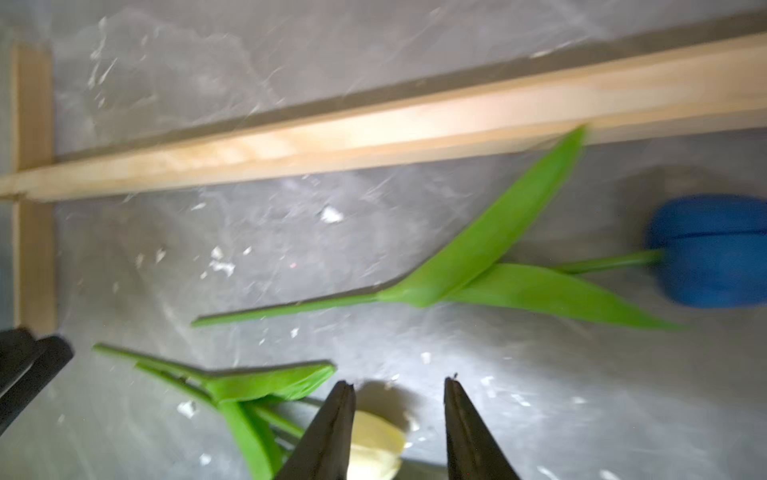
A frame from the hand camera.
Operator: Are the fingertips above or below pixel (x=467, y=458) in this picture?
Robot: above
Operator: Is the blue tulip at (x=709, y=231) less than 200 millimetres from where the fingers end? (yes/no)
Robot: yes
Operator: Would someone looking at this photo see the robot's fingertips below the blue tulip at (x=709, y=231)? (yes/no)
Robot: yes
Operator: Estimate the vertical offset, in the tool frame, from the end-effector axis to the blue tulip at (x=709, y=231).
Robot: 49 millimetres up
